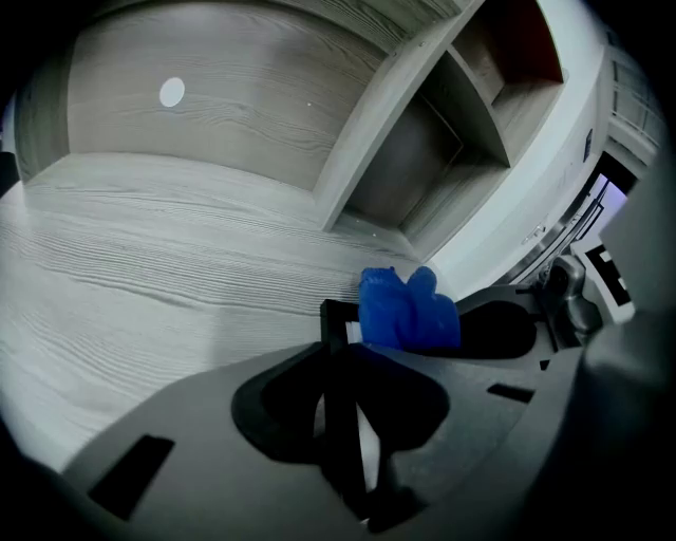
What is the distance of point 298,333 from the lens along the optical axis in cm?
10.9

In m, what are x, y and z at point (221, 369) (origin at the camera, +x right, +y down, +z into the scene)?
(-0.065, 0.056, 0.069)

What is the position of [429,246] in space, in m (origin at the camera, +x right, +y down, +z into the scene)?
(0.209, -0.051, 0.334)

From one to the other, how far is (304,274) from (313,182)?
21.3cm

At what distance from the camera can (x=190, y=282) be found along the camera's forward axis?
9.1cm

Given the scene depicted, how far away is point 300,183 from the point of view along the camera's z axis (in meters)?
0.276

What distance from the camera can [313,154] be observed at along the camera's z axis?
242 mm

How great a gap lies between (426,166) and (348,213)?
8.45 inches

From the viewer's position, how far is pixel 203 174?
18.0 cm

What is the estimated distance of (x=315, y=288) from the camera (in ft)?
0.474

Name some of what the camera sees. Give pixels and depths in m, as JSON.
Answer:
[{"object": "cloth", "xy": [407, 312], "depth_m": 0.101}]

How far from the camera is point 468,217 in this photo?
257 millimetres

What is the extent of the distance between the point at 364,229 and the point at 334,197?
111mm

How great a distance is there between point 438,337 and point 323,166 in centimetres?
30.2

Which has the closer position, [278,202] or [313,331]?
[313,331]

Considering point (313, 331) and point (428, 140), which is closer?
point (313, 331)

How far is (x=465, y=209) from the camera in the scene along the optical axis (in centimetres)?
26.2

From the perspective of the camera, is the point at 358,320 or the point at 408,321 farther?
the point at 358,320
